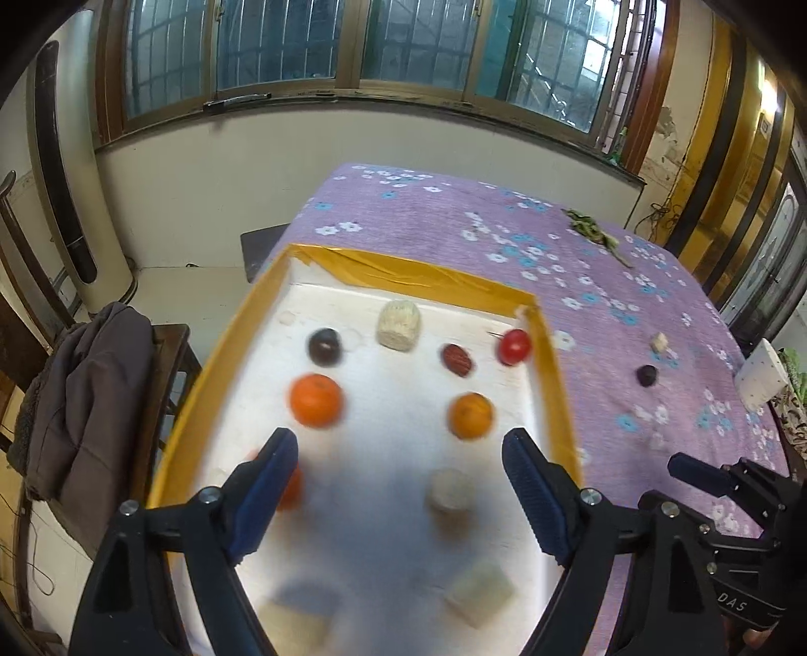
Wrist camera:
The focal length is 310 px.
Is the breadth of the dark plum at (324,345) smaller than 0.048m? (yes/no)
yes
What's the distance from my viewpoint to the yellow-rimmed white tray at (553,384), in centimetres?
20.8cm
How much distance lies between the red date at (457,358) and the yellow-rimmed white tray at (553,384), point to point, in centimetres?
7.6cm
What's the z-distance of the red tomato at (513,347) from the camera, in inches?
9.3in
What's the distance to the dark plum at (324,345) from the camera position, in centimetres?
21.0cm
